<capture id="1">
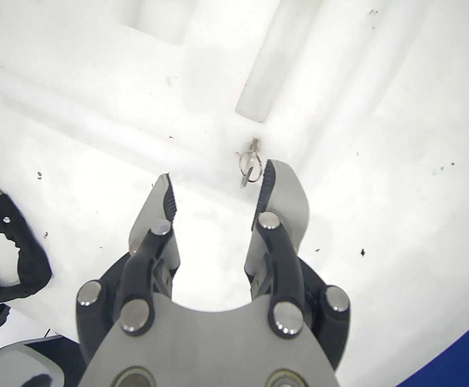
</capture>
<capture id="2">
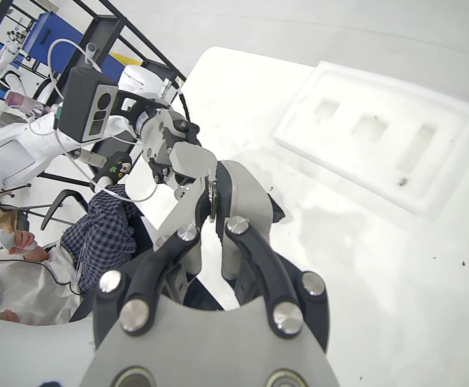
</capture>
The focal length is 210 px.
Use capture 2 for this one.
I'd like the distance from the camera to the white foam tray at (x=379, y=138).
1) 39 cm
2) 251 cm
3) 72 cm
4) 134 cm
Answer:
1
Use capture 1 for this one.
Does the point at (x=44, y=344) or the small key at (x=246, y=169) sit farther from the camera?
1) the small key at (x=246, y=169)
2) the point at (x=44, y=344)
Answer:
2
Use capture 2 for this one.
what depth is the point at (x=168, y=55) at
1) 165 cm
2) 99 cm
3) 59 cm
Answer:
1
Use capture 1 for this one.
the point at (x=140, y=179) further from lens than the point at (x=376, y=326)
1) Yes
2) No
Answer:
2
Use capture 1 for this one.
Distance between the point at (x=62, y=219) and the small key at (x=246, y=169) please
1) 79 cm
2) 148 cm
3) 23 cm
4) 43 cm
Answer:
3
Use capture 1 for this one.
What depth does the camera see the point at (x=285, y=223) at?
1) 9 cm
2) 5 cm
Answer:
1
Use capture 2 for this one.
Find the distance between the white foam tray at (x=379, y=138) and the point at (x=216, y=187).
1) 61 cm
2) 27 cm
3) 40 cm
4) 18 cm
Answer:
3
